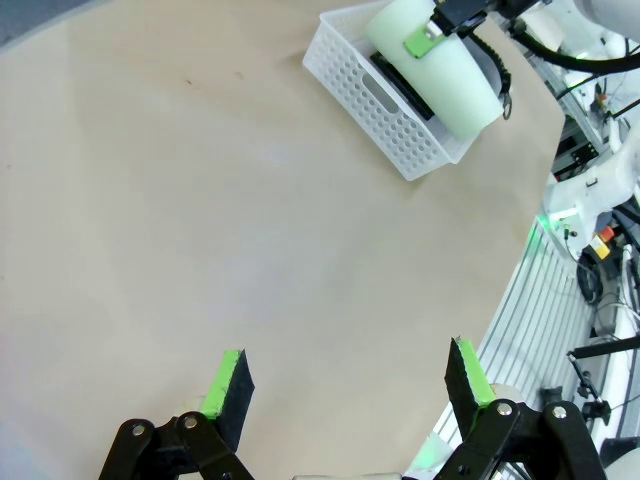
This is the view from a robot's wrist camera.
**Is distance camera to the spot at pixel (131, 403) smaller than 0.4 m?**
Yep

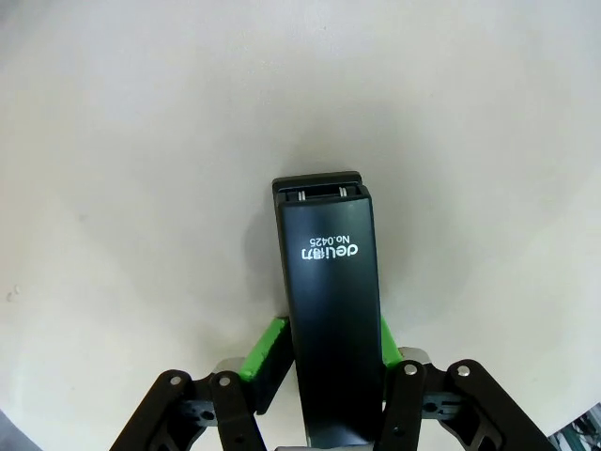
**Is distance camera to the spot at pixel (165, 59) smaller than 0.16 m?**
Yep

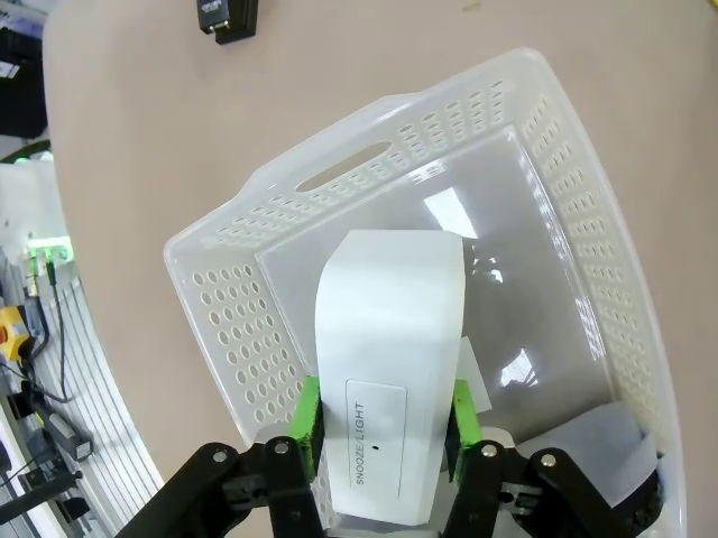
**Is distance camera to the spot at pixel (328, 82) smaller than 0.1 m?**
Nope

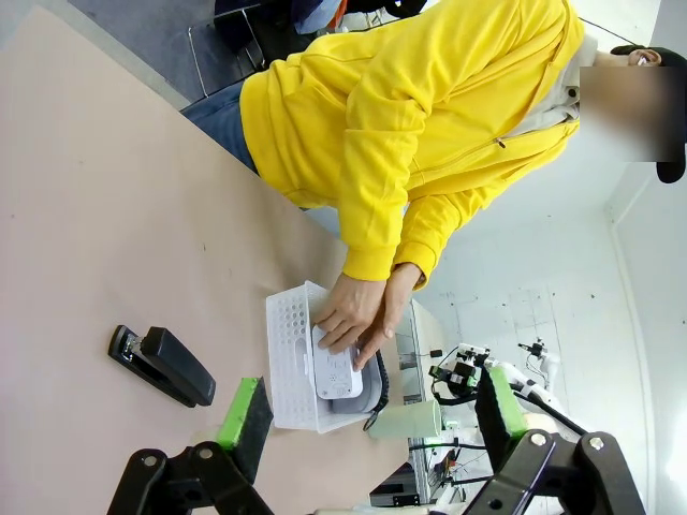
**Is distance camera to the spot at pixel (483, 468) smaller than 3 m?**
Yep

